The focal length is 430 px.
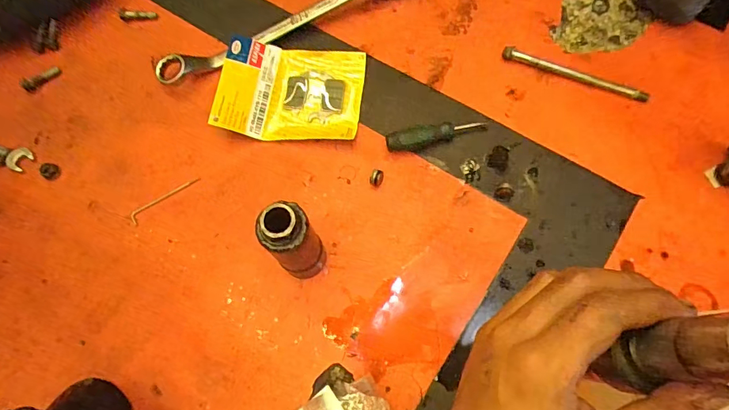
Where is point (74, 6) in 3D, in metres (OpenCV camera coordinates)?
(-0.482, -0.331, 0.721)

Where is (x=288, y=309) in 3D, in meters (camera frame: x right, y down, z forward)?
(-0.091, 0.125, 0.517)

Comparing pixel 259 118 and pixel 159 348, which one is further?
pixel 259 118

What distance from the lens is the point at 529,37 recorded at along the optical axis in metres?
0.65

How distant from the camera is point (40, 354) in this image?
512mm

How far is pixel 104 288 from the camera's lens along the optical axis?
54.5cm

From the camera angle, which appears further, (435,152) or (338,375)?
(435,152)

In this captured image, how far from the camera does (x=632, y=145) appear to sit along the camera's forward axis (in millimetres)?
578

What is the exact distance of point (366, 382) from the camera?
1.549 ft

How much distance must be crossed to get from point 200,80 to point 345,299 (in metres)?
0.38

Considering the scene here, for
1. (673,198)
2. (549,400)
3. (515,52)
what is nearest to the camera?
(549,400)

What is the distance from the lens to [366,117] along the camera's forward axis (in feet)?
1.98

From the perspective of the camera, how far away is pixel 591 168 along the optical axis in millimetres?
569

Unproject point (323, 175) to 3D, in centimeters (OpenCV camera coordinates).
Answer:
(-5.4, -3.9, 57.8)

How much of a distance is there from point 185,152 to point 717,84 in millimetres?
751

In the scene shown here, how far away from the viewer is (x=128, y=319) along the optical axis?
53.1 cm

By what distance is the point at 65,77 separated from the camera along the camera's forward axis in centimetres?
68.8

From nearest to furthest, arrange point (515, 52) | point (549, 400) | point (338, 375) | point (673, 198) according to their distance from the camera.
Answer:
1. point (549, 400)
2. point (338, 375)
3. point (673, 198)
4. point (515, 52)

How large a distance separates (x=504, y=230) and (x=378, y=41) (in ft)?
1.11

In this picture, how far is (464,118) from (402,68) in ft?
0.40

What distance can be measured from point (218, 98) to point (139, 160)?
0.464ft

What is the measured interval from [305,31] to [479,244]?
40.5 cm

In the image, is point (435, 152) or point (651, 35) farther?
point (651, 35)
